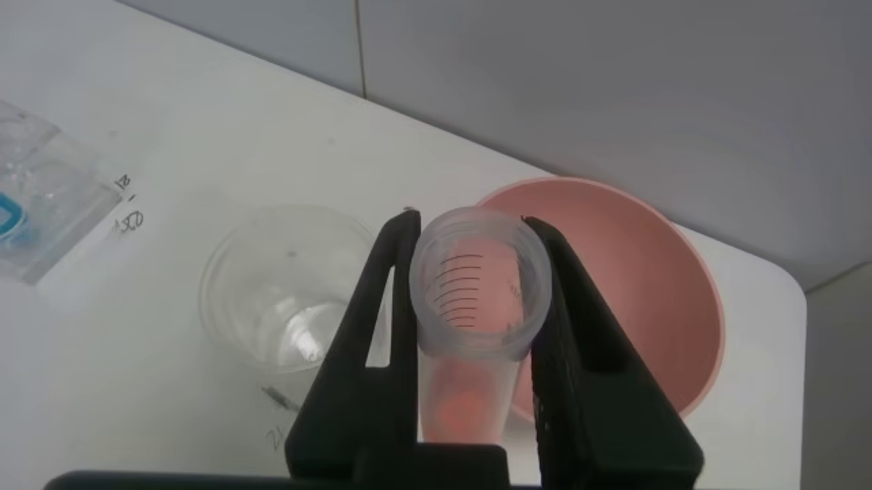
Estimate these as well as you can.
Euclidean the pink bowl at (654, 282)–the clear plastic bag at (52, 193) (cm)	39.9
